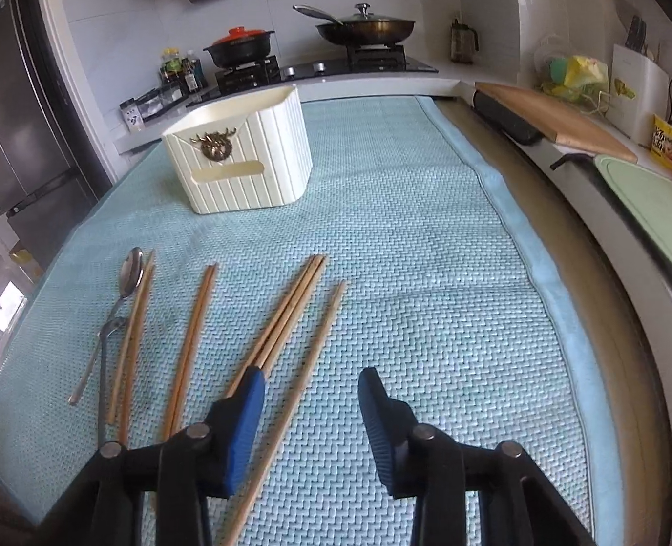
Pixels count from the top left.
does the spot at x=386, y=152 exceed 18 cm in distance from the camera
yes
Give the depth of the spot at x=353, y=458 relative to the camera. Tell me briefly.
Approximately 16 cm.
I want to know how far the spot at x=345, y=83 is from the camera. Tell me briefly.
Roughly 63 cm.
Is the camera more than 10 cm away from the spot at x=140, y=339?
yes
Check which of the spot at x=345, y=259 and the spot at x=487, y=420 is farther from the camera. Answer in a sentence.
The spot at x=345, y=259 is farther.
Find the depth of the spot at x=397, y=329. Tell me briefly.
Roughly 22 cm from the viewpoint.
